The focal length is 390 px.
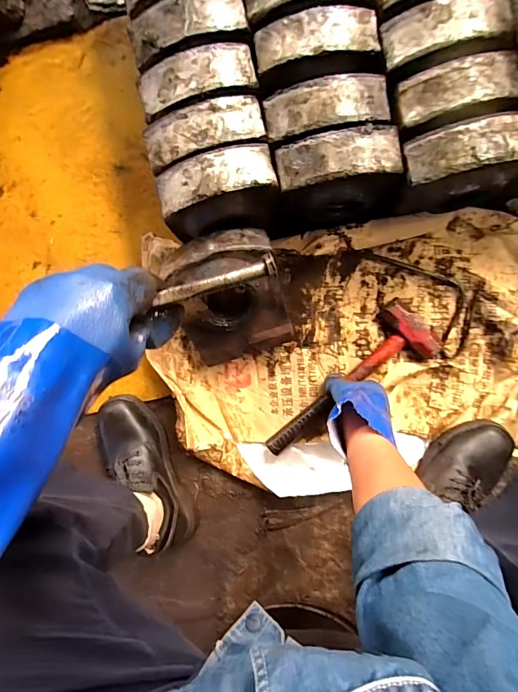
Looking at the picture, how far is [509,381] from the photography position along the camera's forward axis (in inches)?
24.71

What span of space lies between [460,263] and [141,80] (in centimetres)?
53.8

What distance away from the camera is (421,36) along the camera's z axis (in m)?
0.482

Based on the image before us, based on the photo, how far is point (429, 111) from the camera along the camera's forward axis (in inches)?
19.17

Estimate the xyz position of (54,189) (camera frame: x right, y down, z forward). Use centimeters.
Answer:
(-37.4, -28.5, 71.3)

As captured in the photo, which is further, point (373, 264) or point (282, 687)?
point (373, 264)

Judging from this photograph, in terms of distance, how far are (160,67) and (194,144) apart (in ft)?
0.368

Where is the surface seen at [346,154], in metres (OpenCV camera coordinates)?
(0.109, -0.237, 0.486)

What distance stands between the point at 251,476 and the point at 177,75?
0.601m

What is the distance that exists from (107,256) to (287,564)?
0.639m

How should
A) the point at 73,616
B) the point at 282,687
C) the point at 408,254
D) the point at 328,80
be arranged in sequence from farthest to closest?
the point at 408,254
the point at 328,80
the point at 73,616
the point at 282,687

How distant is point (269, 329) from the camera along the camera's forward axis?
60.9 cm

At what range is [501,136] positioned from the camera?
47.4cm

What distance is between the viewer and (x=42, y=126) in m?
0.711

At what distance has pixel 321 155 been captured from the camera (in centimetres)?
48.9

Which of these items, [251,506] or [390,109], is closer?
[390,109]

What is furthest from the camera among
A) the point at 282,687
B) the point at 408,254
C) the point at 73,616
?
the point at 408,254

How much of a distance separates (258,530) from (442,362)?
0.430 metres

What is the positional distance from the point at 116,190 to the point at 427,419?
67.4 cm

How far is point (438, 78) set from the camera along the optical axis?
0.482 meters

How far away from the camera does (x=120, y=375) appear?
273mm

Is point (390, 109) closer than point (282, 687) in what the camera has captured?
No

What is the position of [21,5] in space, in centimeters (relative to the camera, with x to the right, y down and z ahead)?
(-40.4, -57.8, 66.4)
